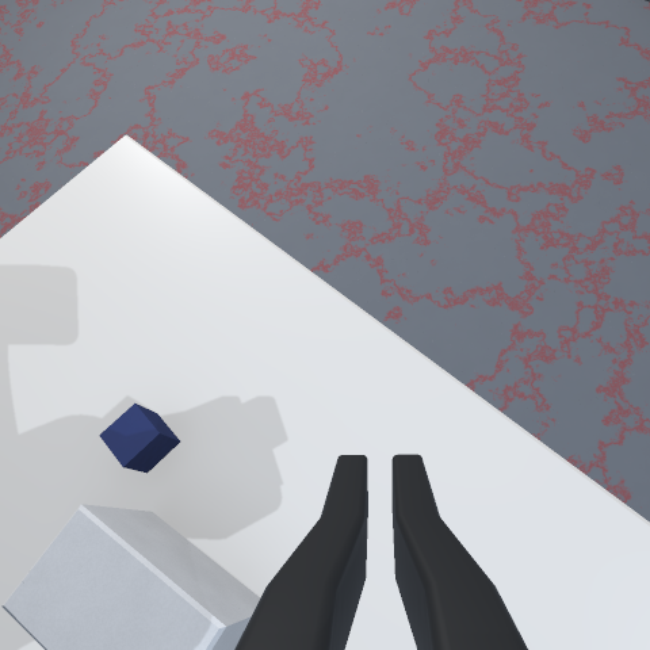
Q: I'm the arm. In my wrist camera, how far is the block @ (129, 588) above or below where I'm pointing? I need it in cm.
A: down by 4.9
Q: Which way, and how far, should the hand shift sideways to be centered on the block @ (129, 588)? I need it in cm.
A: left by 8.5
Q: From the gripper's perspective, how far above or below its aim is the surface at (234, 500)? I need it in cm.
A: down by 5.6
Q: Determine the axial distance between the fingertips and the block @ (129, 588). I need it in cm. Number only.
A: 1.5
